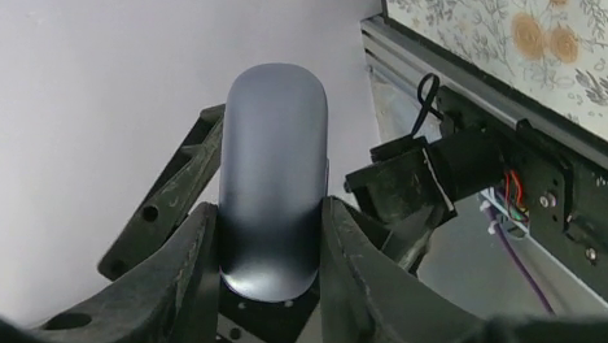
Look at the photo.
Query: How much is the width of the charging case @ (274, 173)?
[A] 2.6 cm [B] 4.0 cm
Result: [A]
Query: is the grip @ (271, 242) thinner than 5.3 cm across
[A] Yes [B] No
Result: [A]
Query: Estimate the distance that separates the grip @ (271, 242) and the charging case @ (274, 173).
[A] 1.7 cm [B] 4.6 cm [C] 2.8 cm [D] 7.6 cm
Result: [A]
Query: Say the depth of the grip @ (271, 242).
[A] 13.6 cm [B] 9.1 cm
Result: [A]
